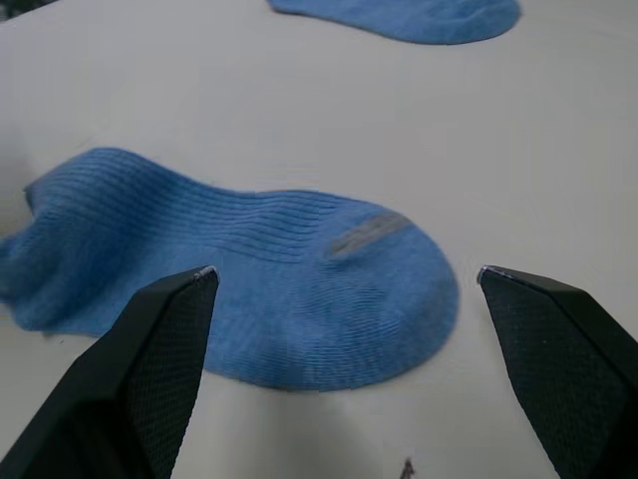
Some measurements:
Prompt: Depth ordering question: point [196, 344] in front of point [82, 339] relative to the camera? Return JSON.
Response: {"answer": true}

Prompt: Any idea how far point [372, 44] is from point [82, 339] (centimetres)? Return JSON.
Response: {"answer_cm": 23.5}

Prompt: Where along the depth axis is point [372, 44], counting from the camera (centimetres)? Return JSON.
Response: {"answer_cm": 25.5}

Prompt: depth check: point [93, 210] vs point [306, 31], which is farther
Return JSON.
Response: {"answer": "point [306, 31]"}

